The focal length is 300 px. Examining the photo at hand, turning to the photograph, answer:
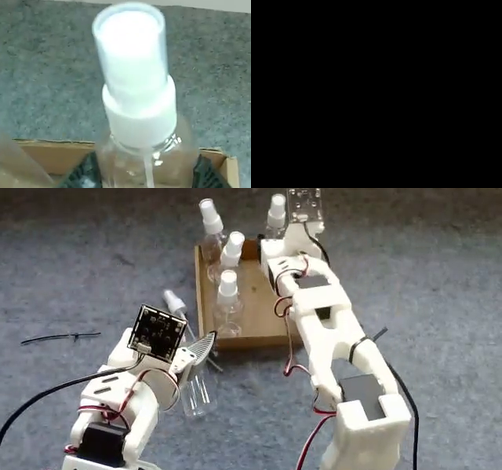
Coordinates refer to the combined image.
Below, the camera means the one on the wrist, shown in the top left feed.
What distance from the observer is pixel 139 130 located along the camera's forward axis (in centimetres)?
9.5

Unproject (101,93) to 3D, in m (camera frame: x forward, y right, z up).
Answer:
(0.243, -0.019, 0.000)

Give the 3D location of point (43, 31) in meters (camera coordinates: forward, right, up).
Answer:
(0.299, -0.077, 0.060)

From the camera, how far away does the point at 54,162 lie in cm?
19.4

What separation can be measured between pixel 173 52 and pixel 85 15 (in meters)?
0.102

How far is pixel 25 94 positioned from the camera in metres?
0.255

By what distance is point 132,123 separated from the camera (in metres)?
0.094

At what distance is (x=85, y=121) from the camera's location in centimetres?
23.0

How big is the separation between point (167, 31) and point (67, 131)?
0.414 feet

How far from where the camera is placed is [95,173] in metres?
0.114

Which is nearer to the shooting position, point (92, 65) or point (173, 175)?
point (173, 175)

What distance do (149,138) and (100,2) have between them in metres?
0.243

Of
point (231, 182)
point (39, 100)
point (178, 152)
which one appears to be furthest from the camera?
point (39, 100)

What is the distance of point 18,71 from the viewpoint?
10.71 inches

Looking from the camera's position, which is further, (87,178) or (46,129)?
(46,129)

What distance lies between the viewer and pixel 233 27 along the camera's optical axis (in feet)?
0.867
